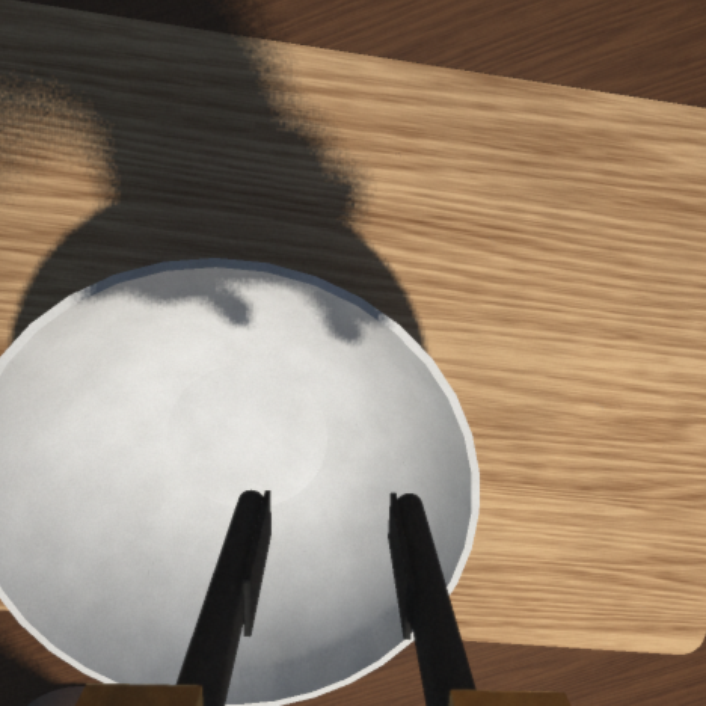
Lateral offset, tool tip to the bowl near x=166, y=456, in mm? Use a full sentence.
Compared with the fingertips, the bowl near x=166, y=456 sits off to the side by 81 mm to the left.
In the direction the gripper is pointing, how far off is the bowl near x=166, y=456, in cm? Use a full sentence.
Along where the gripper points, the separation between its tips and the bowl near x=166, y=456 is 10.4 cm.
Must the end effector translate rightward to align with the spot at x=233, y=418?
nope
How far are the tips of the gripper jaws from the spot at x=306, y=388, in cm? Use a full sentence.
The spot at x=306, y=388 lies roughly 10.8 cm from the fingertips.
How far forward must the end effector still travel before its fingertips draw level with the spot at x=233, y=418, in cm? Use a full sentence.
The approach-axis offset between the TCP and the spot at x=233, y=418 is 10.6 cm.
